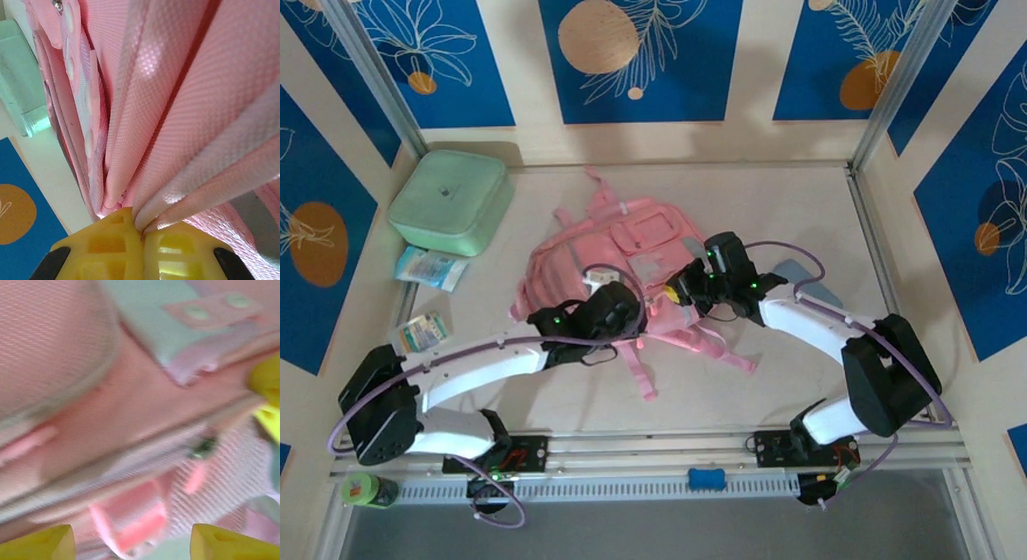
1. Estimate the sideways and vertical offset of the zipper near (204, 448) from the gripper's line of sight.
3.0 cm to the right; 1.5 cm up
2. How far must the end effector move forward until its tips are level with the zipper near (204, 448)?
3.5 cm
